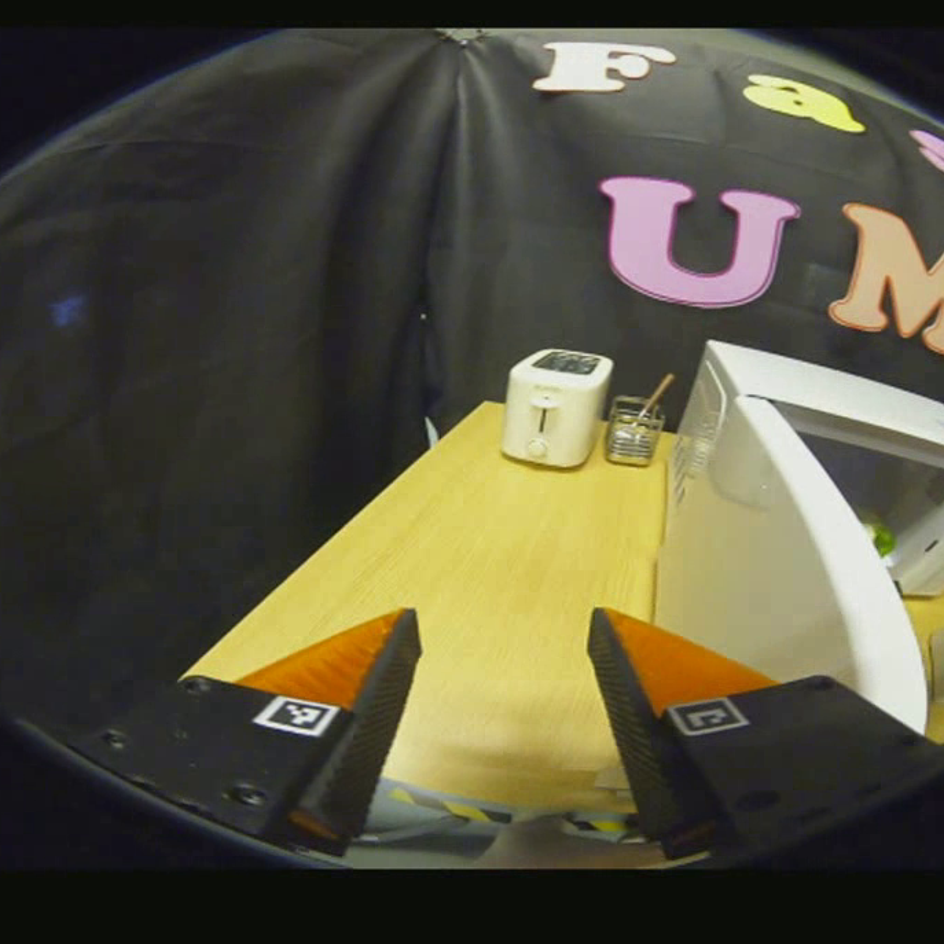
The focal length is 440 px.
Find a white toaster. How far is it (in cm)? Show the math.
Location: (557, 406)
Endpoints: (505, 398), (600, 417)
Span in the image = √((600 - 505)² + (417 - 398)²) = 97 px
Physical span ≈ 13.0 cm
Depth = focal length · physical span / span in the image = 440 · 13.0 / 97 = 59.0 cm
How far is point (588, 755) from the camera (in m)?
0.248
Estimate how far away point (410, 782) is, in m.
0.219
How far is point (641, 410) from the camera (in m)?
0.685
